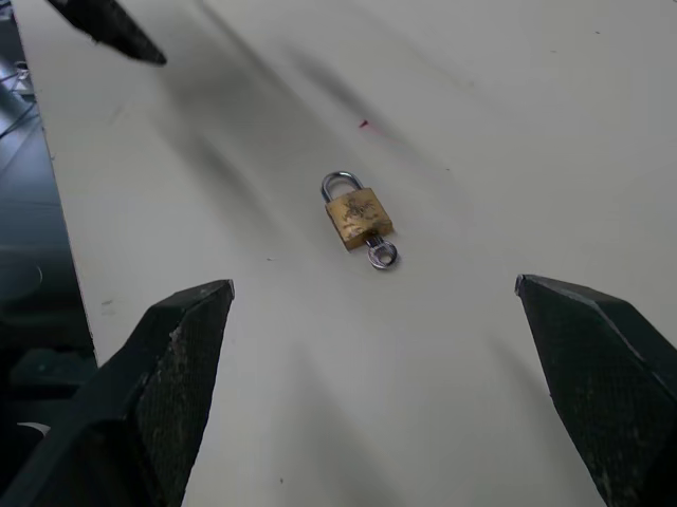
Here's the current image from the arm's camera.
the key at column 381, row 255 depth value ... 18.0 cm.
